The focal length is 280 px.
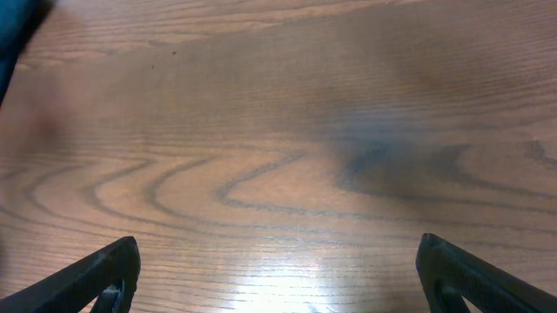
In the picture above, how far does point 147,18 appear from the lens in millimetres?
439

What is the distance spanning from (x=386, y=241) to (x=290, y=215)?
96 mm

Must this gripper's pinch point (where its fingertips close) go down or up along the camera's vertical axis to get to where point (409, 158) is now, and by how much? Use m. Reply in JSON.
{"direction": "up", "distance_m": 0.031}

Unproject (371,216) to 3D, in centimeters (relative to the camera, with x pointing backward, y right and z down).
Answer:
(-27.3, 9.2, 6.0)

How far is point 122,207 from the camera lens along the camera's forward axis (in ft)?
1.155

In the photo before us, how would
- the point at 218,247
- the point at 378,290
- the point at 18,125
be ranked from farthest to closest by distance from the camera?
the point at 18,125 → the point at 218,247 → the point at 378,290

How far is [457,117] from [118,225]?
399mm

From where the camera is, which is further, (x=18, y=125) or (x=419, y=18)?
(x=18, y=125)

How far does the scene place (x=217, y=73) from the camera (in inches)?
14.64

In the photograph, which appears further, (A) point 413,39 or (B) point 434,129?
(A) point 413,39

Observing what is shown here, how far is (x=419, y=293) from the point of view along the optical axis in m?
0.245

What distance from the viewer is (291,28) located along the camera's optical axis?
1.182 ft

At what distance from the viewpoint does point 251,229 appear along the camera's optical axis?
0.300 m

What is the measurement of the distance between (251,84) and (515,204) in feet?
0.966

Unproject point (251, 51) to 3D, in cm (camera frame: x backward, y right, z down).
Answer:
(-36.7, -3.2, -13.5)

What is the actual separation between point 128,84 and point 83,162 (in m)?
0.126

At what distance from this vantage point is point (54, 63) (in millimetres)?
469

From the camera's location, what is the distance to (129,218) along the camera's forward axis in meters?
0.344

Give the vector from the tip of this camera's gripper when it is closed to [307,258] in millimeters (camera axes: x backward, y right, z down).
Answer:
(-183, 31, 67)

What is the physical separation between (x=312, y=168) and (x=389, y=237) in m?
0.101

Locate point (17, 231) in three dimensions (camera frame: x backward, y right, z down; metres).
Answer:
(-0.385, -0.355, 0.105)

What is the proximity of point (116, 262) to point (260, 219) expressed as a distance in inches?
8.82

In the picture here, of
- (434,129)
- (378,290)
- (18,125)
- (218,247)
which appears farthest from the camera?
(18,125)

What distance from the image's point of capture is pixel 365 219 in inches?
10.76

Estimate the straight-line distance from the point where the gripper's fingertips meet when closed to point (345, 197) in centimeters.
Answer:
20.2

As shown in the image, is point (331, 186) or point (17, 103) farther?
point (17, 103)

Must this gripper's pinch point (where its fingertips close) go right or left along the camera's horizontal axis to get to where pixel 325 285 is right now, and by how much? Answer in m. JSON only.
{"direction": "right", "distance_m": 0.047}
